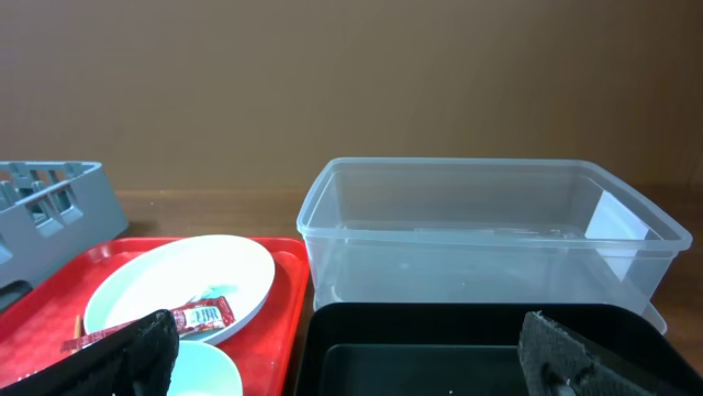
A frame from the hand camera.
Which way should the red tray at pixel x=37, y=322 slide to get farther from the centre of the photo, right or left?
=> left
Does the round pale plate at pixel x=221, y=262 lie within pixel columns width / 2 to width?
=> no
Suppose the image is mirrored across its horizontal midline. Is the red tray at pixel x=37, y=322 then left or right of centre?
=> left
